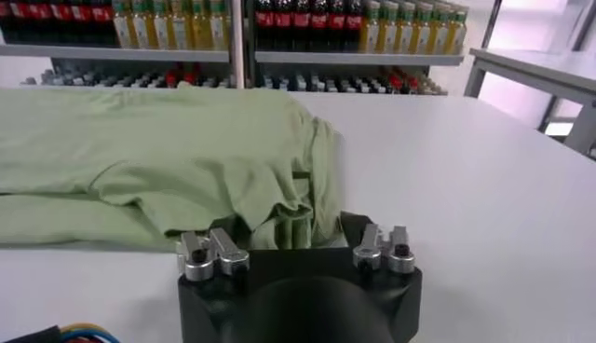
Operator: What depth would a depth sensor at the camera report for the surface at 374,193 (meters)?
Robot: 0.273
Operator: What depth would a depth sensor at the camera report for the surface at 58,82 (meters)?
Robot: 1.243
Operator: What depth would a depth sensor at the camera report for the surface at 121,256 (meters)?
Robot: 0.198
